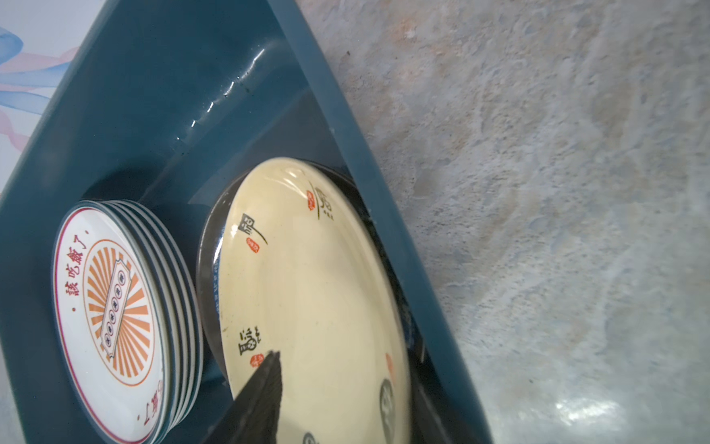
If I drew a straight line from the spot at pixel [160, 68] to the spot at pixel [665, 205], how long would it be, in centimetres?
about 25.5 centimeters
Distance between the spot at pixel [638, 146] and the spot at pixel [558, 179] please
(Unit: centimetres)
about 2.8 centimeters
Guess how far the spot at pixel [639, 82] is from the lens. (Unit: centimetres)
about 10.9 centimeters
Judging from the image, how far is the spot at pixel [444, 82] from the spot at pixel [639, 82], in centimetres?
about 7.4 centimeters
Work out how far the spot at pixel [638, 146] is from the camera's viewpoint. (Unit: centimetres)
about 11.1 centimeters
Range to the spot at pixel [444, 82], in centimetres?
about 13.6 centimeters
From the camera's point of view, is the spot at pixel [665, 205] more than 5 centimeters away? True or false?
true
